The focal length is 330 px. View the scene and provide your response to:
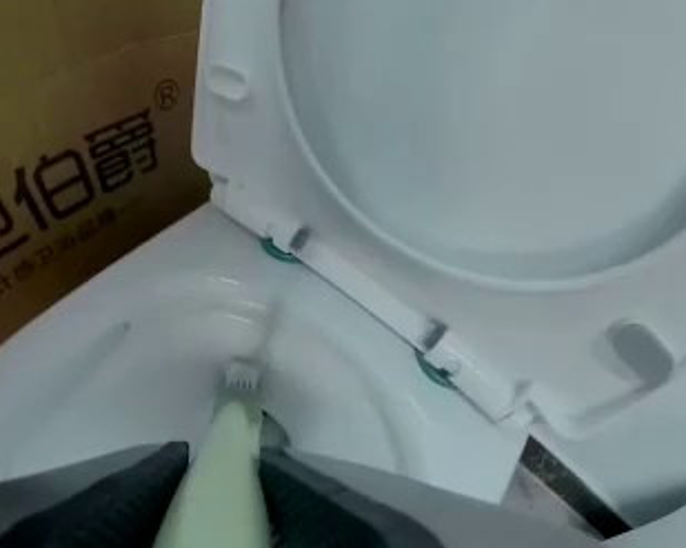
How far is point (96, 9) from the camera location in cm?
17.8

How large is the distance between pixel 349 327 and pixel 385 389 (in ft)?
0.180

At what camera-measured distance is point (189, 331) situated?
28.3cm

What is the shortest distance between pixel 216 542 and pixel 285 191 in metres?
0.221

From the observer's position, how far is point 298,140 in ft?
0.664

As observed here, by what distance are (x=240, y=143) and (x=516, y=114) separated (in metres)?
0.176

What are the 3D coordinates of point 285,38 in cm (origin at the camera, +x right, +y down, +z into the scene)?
(-2.6, -14.3, 18.0)

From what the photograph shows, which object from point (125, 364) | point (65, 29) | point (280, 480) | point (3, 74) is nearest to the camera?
point (280, 480)

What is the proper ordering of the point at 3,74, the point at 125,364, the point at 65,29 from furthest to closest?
the point at 125,364, the point at 65,29, the point at 3,74

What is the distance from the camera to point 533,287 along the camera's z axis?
178 millimetres

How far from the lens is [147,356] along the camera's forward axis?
26.7 centimetres

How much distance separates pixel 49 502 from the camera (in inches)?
1.76

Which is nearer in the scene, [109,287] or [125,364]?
[109,287]

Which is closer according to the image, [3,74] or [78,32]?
[3,74]

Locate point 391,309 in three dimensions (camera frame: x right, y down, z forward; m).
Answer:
(0.037, 0.026, 0.256)

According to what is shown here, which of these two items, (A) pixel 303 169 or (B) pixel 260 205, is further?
(B) pixel 260 205

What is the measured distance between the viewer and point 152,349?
0.882 feet

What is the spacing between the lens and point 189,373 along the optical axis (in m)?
0.302

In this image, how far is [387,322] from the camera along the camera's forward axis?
261mm

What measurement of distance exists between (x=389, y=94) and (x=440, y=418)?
0.217 metres

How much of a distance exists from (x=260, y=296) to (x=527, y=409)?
0.213 metres

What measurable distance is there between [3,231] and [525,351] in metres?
0.420

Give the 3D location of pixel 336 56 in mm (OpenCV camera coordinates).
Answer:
(3, -124, 178)
